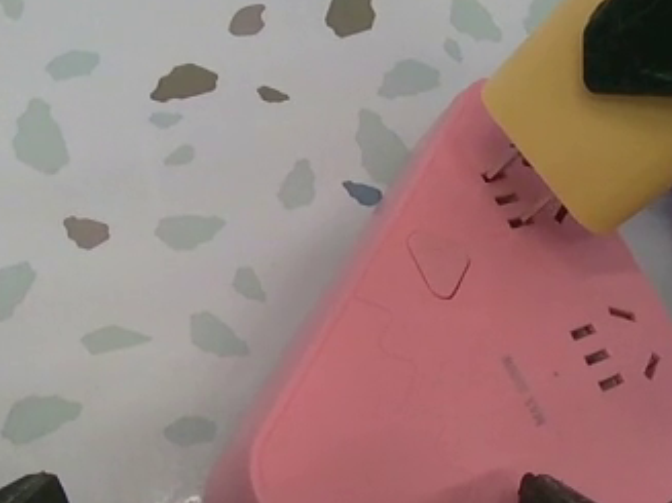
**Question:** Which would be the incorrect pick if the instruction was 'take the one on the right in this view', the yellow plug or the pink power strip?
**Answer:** the pink power strip

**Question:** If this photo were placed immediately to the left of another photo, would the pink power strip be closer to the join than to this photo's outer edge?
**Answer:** yes

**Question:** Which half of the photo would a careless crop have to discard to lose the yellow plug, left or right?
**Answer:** right

